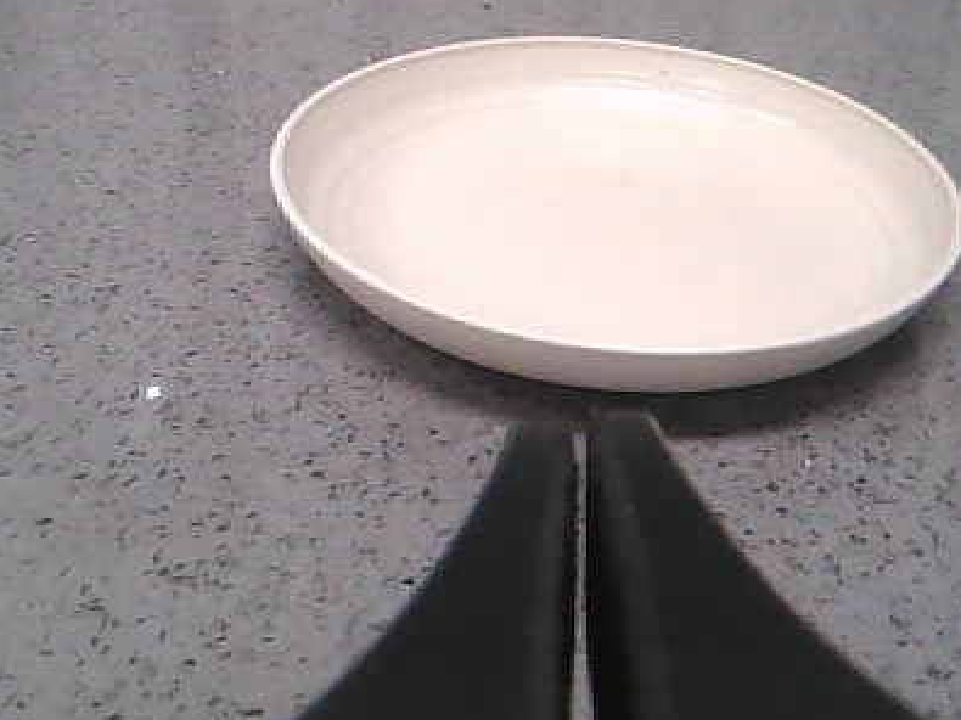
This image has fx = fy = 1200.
Measured along the approach axis, the fingertips are short of the white plate at (619, 215) by 234 mm.
The lateral move that lines the hand up with the white plate at (619, 215) is 18 mm right.
